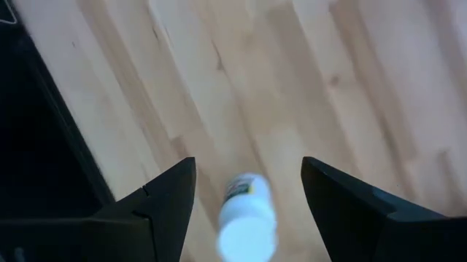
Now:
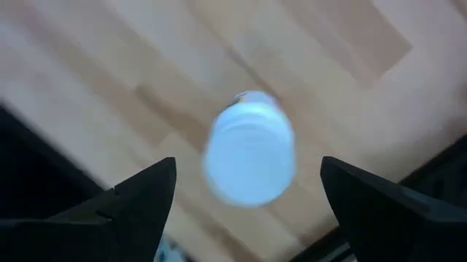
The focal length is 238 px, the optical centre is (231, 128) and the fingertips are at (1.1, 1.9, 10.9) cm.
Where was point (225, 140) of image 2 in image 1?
[234, 229]
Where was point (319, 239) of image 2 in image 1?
out of view
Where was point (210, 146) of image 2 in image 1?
[223, 228]
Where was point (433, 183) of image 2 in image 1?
out of view
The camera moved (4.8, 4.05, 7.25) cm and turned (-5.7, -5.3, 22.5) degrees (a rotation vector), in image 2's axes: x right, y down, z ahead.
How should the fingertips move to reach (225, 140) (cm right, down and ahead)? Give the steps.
Match in image 1: (234, 229)
Lens distortion: small
Corrected for the turn = (234, 229) rotated by (5.7, 5.3, -22.5) degrees = (288, 191)
Disparity in x = 288 - 225 = 63 px
Pixels from centre = 288 - 231 = 57 px
Depth = (focal length * move right - pixels from centre * move ahead) / disparity = (238 * 4.8 - 57 * 7.25) / 63 = (1142.4 - 413.25) / 63 = 729.15 / 63 = 11.6 cm
Right of the camera = (x - centre x) * depth / focal length = (225 - 231) * 11.6 / 238 = -0.3 cm
Down from the camera = (y - centre y) * depth / focal length = (140 - 128) * 11.6 / 238 = 0.6 cm
Offset = (right, down, depth) - fingertips = (-0.3, 0.6, 11.6) - (1.1, 1.9, 10.9) = (-1.4, -1.3, 0.7) cm
If I closed now, would that point be between the fingertips? maybe
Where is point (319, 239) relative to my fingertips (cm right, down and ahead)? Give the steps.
Match in image 1: out of view, so can't triangulate
Depth by eye: about 22.6 cm
Right of the camera: about 8.4 cm
Down from the camera: about 10.8 cm
Offset = (right, down, depth) - fingertips = (8.4, 10.8, 22.6) - (1.1, 1.9, 10.9) = (7.3, 8.9, 11.7) cm
If I closed now, would that point be between the fingertips? no
